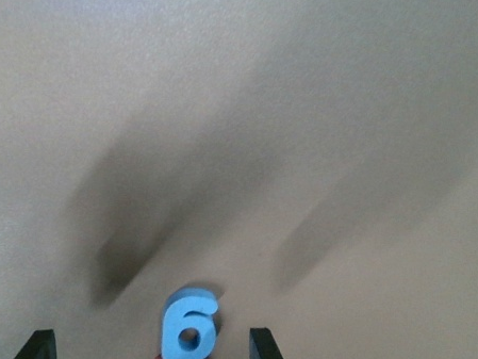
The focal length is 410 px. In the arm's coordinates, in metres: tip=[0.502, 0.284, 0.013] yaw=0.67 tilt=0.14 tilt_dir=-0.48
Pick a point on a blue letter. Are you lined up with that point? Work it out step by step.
Blue letter: at (190, 325)
Spot straight below the gripper: (152, 314)
Error right in the picture ≈ 0.016 m
Error up in the picture ≈ -0.001 m
Picture right, in the arm's axes = (cos(yaw), sin(yaw)) = (cos(0.67), sin(0.67)) = (0.784, 0.621)
Picture up, in the arm's axes = (-sin(yaw), cos(yaw)) = (-0.621, 0.784)
Move = error right × picture right + error up × picture up = 0.016 × (0.784, 0.621) + (-0.001) × (-0.621, 0.784) = (0.013, 0.009) m
Target = tip + move = (0.502, 0.284) + (0.013, 0.009) = (0.515, 0.293) m
Distance to move = √(0.013² + 0.009²) = 0.016 m
Lined up (within 0.02 m)? 0.016 < 0.02, so yes
